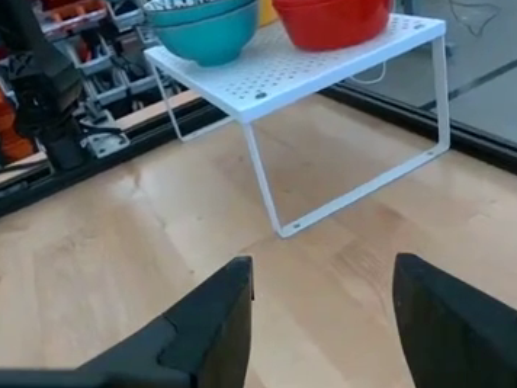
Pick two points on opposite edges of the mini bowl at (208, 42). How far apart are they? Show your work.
Actual span ≈ 8.8 cm
Edge pixels: (170, 51), (256, 28)
Span in the image = sqrt((256 - 170)^2 + (51 - 28)^2) = 89 px
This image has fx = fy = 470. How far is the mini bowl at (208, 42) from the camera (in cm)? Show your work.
Depth = focal length * actual span / span in the image = 470 * 8.8 / 89 = 46.5 cm
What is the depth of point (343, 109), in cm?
65.2
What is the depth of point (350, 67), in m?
0.41
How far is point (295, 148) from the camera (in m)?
0.59
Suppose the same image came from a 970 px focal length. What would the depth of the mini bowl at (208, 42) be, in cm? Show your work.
Depth = focal length * actual span / span in the image = 970 * 8.8 / 89 = 95.9 cm
